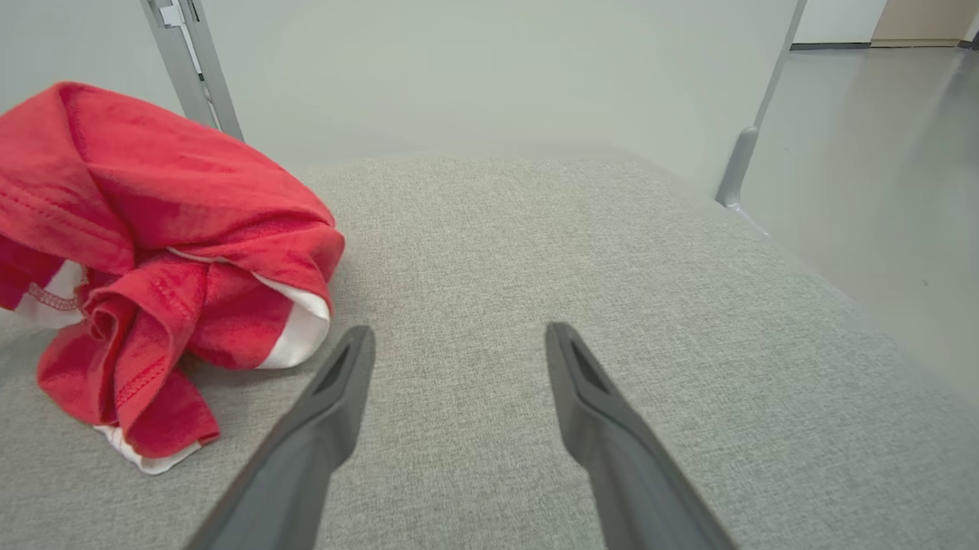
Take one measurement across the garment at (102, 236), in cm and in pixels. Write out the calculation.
Physical size ≈ 12.4 cm
Opposite edges: (26, 318), (205, 126)
Apparent size = √((205 - 26)² + (318 - 126)²) = 262 px
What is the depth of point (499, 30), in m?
0.665
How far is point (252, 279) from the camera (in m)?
0.188
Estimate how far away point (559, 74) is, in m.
0.719
